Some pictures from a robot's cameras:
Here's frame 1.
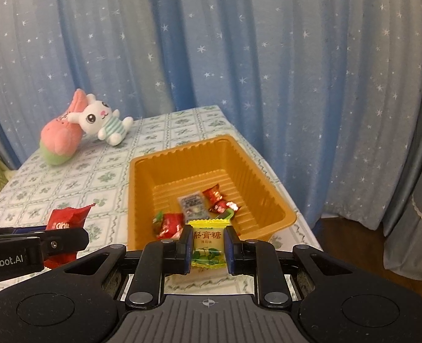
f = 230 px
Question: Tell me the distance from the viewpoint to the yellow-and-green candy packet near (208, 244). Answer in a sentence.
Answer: Relative to the camera, the yellow-and-green candy packet near (208, 244) sits at a depth of 5.0 inches.

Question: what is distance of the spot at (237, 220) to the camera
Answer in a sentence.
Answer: In camera coordinates, the spot at (237, 220) has a depth of 14.1 inches.

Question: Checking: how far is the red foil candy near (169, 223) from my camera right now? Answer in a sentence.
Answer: From the lens, the red foil candy near (169, 223) is about 13.0 inches away.

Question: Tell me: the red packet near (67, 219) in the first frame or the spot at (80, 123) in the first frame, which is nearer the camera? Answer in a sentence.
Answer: The nearer to the camera, of the red packet near (67, 219) in the first frame and the spot at (80, 123) in the first frame, is the red packet near (67, 219) in the first frame.

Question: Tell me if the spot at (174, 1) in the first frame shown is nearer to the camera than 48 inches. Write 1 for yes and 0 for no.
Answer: 1

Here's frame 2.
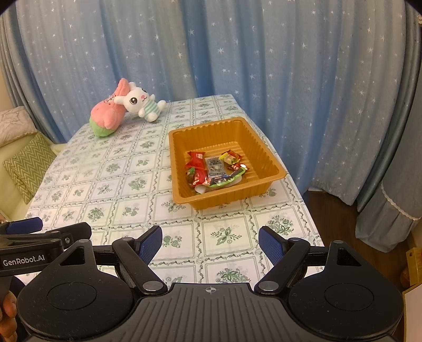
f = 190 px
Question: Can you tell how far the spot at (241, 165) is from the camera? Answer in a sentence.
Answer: Judging by eye, the spot at (241, 165) is 18.0 inches from the camera.

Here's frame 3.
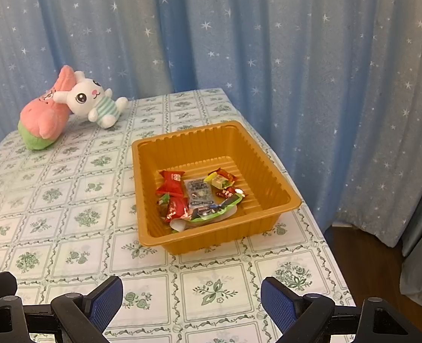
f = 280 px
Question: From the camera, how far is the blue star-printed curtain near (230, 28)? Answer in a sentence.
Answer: The distance from the camera to the blue star-printed curtain near (230, 28) is 32.0 inches.

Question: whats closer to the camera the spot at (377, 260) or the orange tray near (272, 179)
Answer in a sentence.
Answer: Between the spot at (377, 260) and the orange tray near (272, 179), the one more in the foreground is the orange tray near (272, 179).

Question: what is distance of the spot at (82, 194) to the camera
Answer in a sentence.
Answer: Relative to the camera, the spot at (82, 194) sits at a depth of 19.9 inches.

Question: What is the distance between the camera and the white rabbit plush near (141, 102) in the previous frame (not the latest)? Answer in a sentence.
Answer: The depth of the white rabbit plush near (141, 102) in the previous frame (not the latest) is 26.0 inches.

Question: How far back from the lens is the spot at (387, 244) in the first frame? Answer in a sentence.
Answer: The spot at (387, 244) in the first frame sits 36.7 inches from the camera.

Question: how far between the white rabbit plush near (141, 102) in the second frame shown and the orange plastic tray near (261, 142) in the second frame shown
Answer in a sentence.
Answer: In the real scene, the white rabbit plush near (141, 102) in the second frame shown and the orange plastic tray near (261, 142) in the second frame shown are separated by 19.0 inches, point to point.

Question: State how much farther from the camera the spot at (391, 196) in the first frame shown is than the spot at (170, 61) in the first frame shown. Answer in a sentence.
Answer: The depth offset of the spot at (391, 196) in the first frame shown relative to the spot at (170, 61) in the first frame shown is 5.3 inches.

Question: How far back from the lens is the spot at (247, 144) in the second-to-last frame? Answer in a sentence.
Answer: The camera sees the spot at (247, 144) in the second-to-last frame at a depth of 19.0 inches.

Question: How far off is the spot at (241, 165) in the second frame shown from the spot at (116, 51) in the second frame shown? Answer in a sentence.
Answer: The actual distance between the spot at (116, 51) in the second frame shown and the spot at (241, 165) in the second frame shown is close to 37.4 inches.

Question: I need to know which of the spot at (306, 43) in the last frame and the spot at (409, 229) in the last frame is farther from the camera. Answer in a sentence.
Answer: Of the spot at (306, 43) in the last frame and the spot at (409, 229) in the last frame, the camera is farther from the spot at (409, 229) in the last frame.

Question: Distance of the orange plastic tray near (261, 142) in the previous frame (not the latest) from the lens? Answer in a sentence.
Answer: The distance from the camera to the orange plastic tray near (261, 142) in the previous frame (not the latest) comes out to 16.8 inches.

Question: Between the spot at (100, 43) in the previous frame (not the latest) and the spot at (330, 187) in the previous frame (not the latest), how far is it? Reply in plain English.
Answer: Straight-line distance, the spot at (330, 187) in the previous frame (not the latest) to the spot at (100, 43) in the previous frame (not the latest): 67.5 inches.

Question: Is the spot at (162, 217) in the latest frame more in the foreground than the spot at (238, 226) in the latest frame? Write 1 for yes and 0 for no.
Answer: 0

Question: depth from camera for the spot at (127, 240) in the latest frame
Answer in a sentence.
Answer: The depth at the spot at (127, 240) in the latest frame is 15.8 inches.

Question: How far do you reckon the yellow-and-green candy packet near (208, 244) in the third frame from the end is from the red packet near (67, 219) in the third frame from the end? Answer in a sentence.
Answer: The real-world distance between the yellow-and-green candy packet near (208, 244) in the third frame from the end and the red packet near (67, 219) in the third frame from the end is approximately 4.5 inches.

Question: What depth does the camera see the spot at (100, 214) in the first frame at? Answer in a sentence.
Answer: The photo places the spot at (100, 214) in the first frame at a depth of 16.1 inches.

